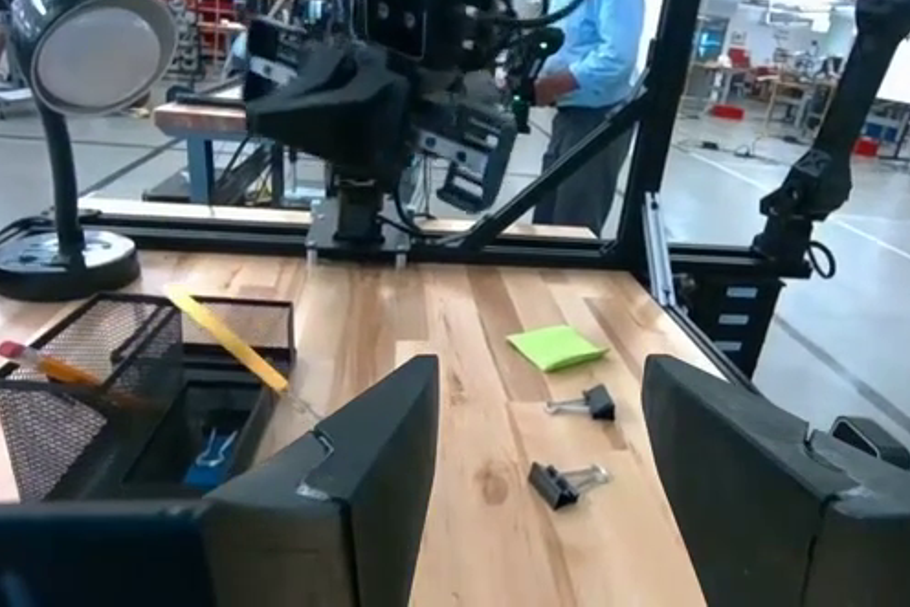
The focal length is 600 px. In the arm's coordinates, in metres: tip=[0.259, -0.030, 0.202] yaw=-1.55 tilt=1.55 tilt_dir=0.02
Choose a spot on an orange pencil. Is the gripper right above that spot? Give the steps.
Orange pencil: at (52, 367)
Going straight down, the gripper lands: below the picture
Offset right in the picture: about -0.220 m
Offset up in the picture: about 0.157 m
Picture right, in the arm's axes = (cos(yaw), sin(yaw)) = (cos(-1.55), sin(-1.55)) = (0.021, -1.000)
Picture up, in the arm's axes = (-sin(yaw), cos(yaw)) = (1.000, 0.021)
Move = offset right * picture right + offset up * picture up = -0.220 * (0.021, -1.000) + 0.157 * (1.000, 0.021) = (0.152, 0.223) m
Target = tip + move = (0.259, -0.030) + (0.152, 0.223) = (0.411, 0.193) m
Length of the move = sqrt(0.152^2 + 0.223^2) = 0.270 m
Lined up (within 0.02 m)? 0.270 >= 0.02, so no
